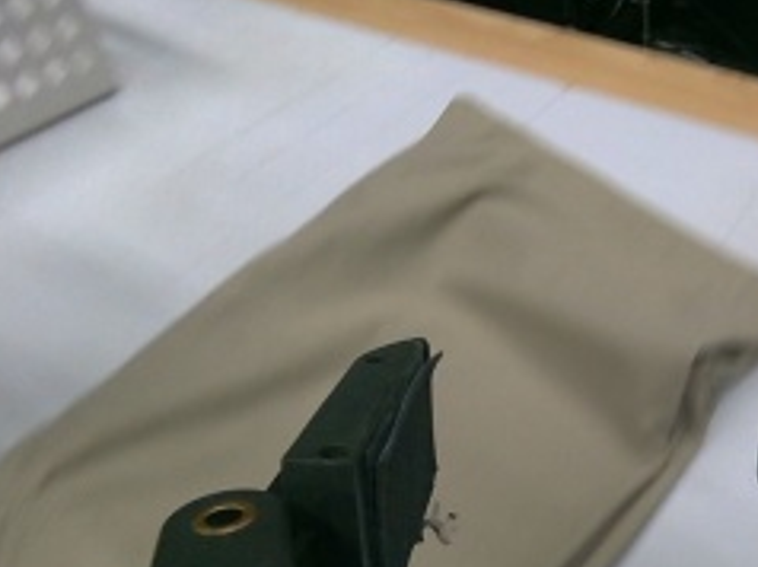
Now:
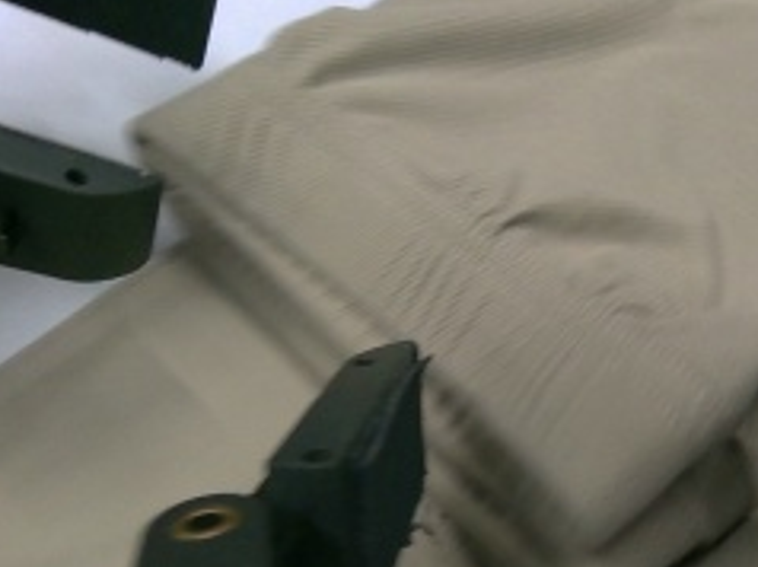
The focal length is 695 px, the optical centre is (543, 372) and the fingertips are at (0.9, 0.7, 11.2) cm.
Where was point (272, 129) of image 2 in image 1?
[2, 542]
